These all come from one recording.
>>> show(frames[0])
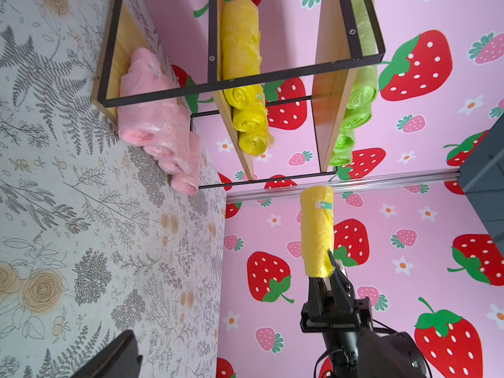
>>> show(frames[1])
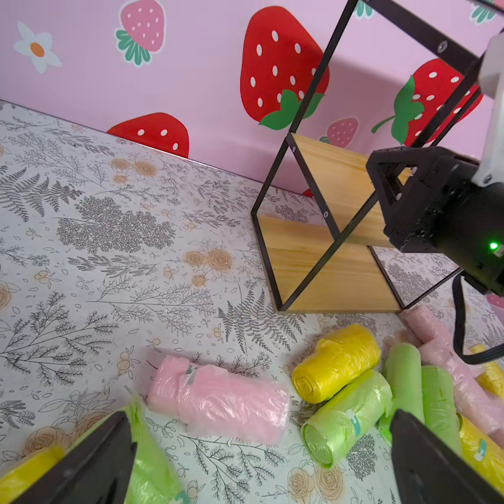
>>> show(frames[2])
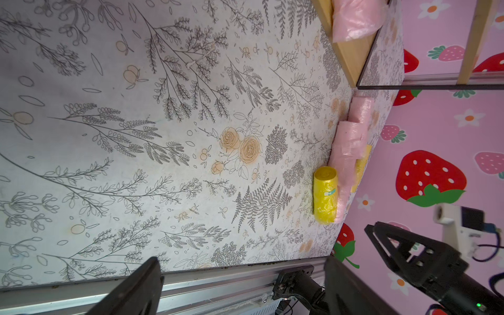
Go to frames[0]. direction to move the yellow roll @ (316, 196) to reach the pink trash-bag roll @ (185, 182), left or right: left
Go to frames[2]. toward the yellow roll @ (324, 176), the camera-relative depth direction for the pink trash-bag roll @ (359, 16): farther
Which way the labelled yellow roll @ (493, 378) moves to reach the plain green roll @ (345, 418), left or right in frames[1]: left.
